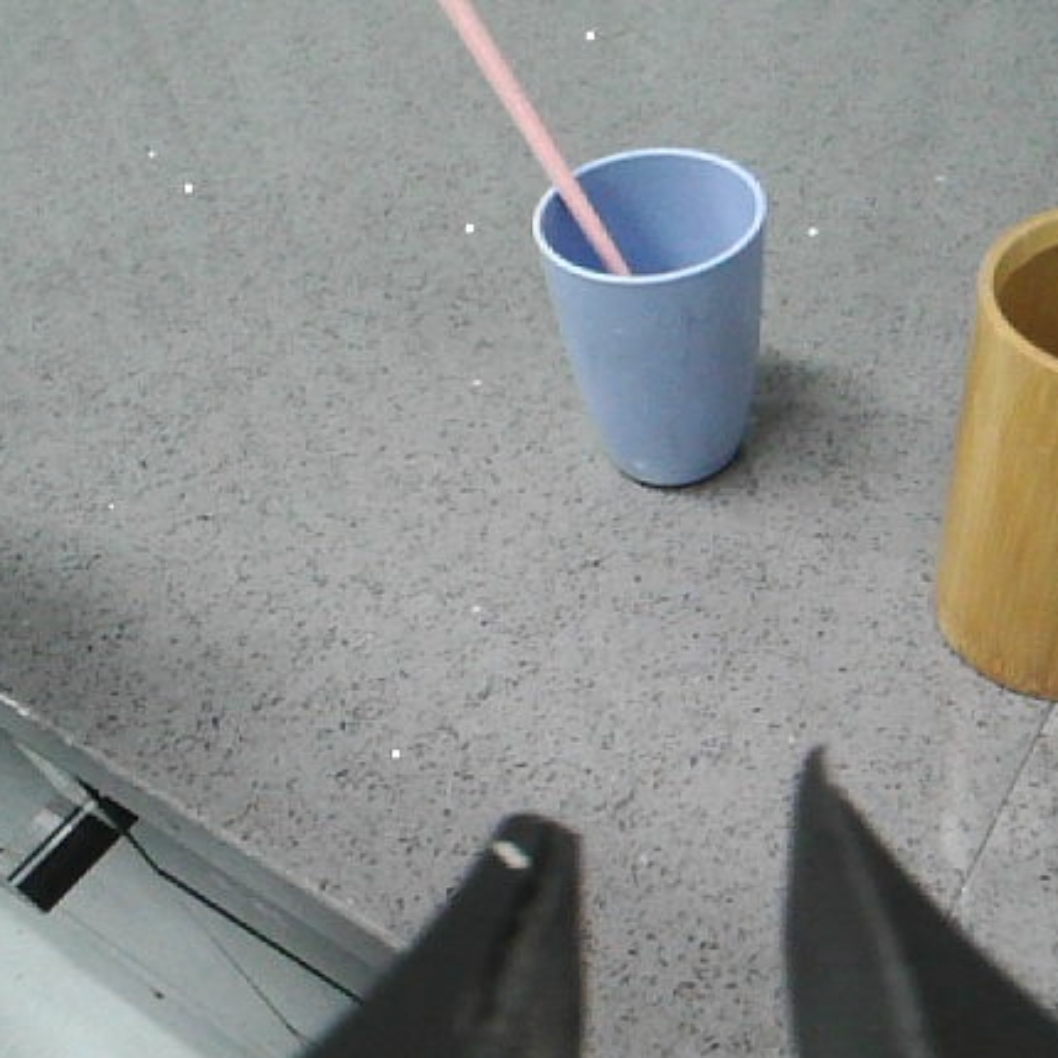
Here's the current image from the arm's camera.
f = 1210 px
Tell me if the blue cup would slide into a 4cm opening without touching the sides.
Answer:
no
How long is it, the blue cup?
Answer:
12.0cm
